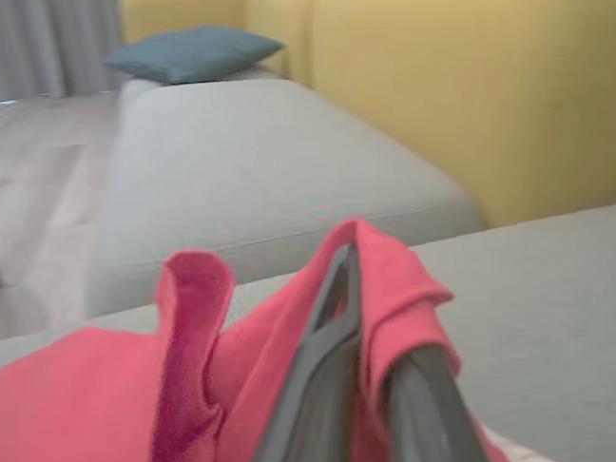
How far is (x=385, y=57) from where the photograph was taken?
101.4cm

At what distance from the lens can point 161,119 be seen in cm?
111.7

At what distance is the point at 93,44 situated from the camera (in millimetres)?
3329

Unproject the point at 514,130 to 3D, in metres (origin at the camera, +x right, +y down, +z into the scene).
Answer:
(0.304, -0.148, 0.648)

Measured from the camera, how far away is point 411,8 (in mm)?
885

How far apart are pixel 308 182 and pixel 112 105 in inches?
106.84

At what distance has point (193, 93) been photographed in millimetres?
1371

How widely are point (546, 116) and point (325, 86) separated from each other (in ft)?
3.088

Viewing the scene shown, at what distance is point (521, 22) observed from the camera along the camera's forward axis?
0.603 m

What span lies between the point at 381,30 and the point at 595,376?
0.909 m

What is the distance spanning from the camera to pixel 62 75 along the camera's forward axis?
335.4 centimetres

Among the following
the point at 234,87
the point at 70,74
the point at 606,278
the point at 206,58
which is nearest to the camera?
the point at 606,278

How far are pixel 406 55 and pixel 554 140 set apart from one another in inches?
16.22

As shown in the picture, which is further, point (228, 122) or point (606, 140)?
point (228, 122)

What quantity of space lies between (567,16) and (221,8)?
2.401 meters

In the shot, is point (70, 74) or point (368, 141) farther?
point (70, 74)

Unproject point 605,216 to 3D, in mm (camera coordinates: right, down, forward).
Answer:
(364, -18, 528)

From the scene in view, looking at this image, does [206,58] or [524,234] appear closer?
[524,234]

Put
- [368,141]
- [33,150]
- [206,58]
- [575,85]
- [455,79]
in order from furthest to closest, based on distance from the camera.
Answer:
[33,150], [206,58], [368,141], [455,79], [575,85]

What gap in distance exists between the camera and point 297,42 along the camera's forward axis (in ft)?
5.447

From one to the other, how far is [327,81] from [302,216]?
90.7cm

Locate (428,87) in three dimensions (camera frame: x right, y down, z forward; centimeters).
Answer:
(22.9, -27.4, 85.7)

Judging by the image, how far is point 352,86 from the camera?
123.9 cm
